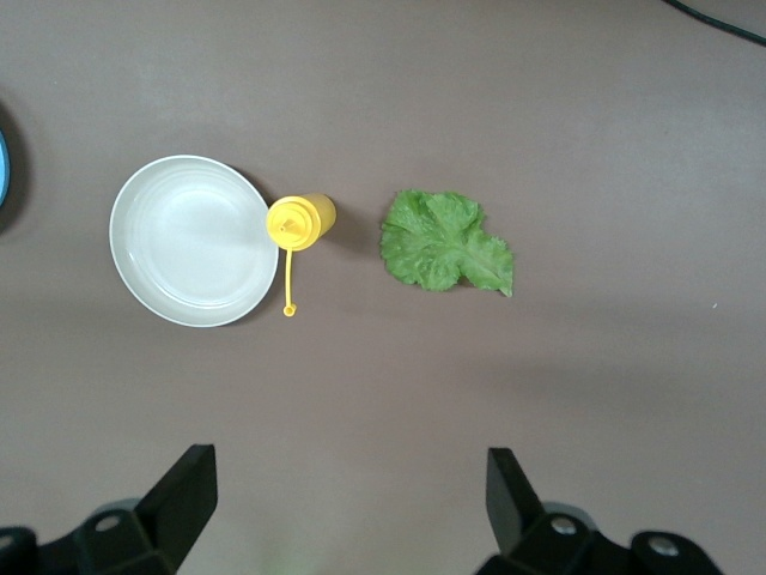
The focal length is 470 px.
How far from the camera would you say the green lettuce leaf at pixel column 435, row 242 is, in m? That's 0.526 meters.
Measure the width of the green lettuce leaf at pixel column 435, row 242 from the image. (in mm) I'd put it at 142 millimeters.
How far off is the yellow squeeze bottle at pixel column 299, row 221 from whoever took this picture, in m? About 0.388 meters from the camera.
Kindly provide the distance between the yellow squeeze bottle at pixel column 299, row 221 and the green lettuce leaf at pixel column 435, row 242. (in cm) Roughly 18.8 centimeters in a straight line.
